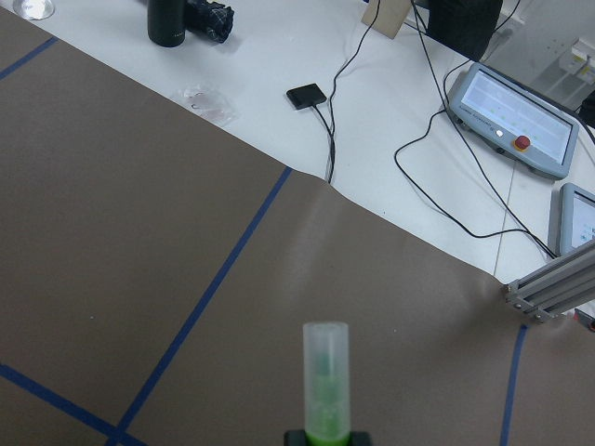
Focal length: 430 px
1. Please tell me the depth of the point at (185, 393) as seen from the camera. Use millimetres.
453
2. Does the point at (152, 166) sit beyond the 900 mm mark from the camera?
no
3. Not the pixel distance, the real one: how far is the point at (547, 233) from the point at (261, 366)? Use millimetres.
680
